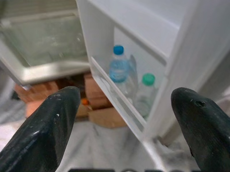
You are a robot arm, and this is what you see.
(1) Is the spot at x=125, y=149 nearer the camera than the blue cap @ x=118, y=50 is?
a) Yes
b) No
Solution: b
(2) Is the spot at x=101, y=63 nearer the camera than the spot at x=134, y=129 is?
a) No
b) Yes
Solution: a
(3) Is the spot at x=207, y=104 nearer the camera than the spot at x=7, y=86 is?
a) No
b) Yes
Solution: b
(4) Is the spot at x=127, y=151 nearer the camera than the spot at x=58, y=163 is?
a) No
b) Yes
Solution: a
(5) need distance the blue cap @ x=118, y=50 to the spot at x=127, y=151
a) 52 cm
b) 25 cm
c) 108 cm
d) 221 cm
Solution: a
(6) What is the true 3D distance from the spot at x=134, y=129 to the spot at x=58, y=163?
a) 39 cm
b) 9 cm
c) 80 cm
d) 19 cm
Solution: a
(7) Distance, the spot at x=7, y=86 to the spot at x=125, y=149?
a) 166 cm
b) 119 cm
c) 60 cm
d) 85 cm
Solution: d
